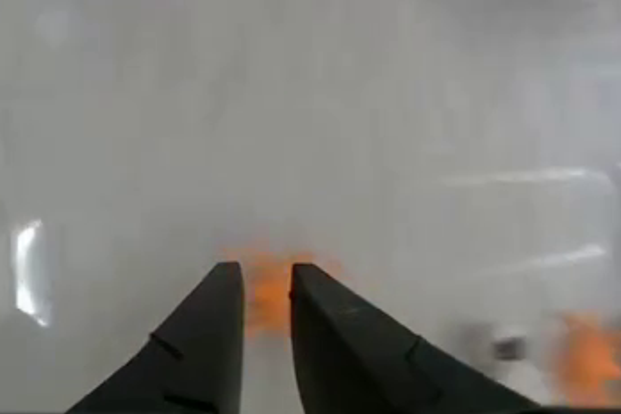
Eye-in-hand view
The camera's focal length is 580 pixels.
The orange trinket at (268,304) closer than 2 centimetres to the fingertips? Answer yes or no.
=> No
